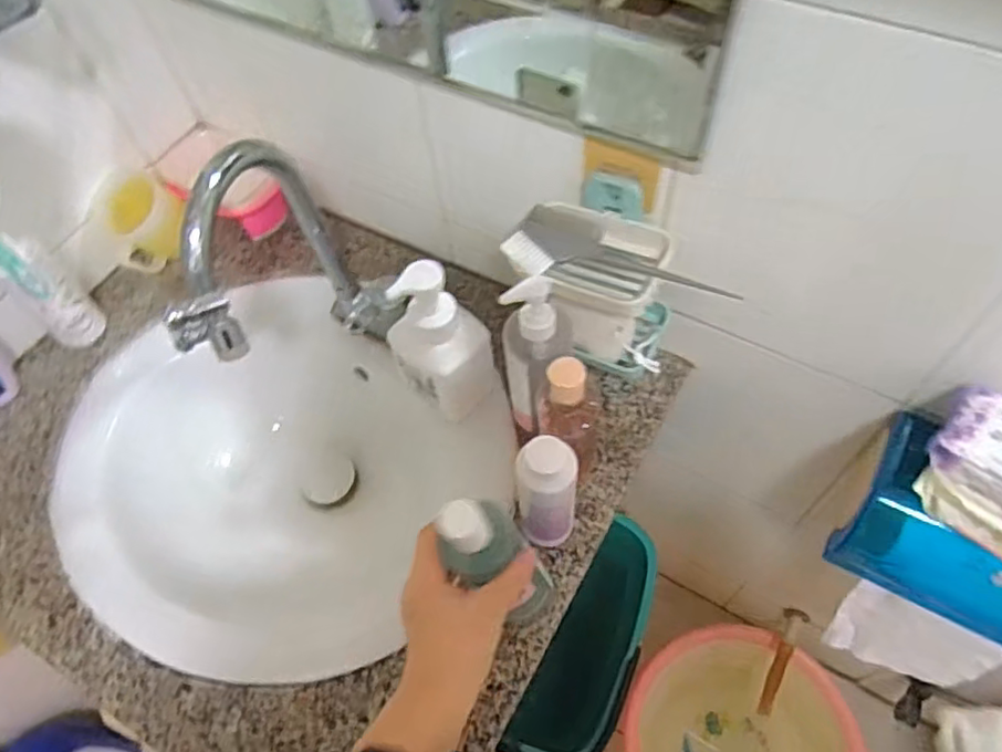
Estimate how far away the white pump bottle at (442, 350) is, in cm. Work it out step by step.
Edge pixels: (394, 281), (481, 402)
Physical size: about 14.2 cm
Size in the image = sqrt((481 - 394)^2 + (402 - 281)^2) = 149 px
Focal length: about 690 px
Depth = focal length * physical size / size in the image = 690 * 14.2 / 149 = 65.8 cm
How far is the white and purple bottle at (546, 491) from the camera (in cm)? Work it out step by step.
Edge pixels: (546, 434), (546, 548)
Physical size: about 10.0 cm
Size in the image = 548 - 434 = 114 px
Depth = focal length * physical size / size in the image = 690 * 10.0 / 114 = 60.5 cm
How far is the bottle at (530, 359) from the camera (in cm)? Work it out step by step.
Edge pixels: (523, 280), (539, 433)
Physical size: about 14.5 cm
Size in the image = sqrt((539 - 523)^2 + (433 - 280)^2) = 154 px
Depth = focal length * physical size / size in the image = 690 * 14.5 / 154 = 65.0 cm
